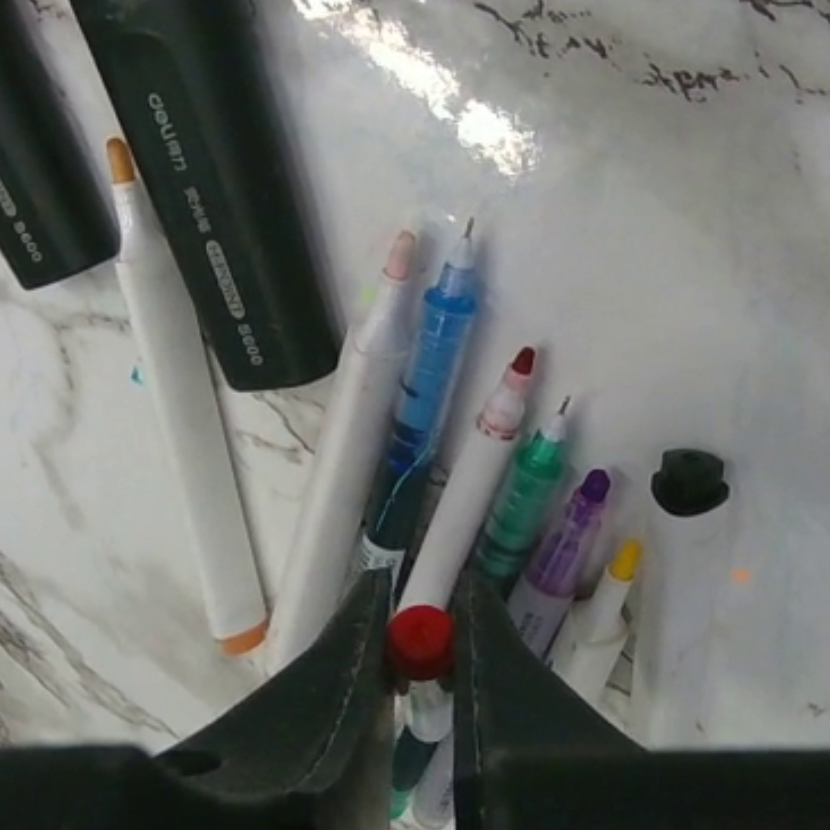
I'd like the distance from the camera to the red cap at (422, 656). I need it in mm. 127mm
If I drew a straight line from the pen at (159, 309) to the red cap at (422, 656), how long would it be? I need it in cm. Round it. 9cm
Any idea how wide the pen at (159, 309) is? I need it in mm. 12mm
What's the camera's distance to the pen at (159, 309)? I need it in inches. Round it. 7in
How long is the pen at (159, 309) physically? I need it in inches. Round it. 4in
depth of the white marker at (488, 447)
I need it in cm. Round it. 16cm
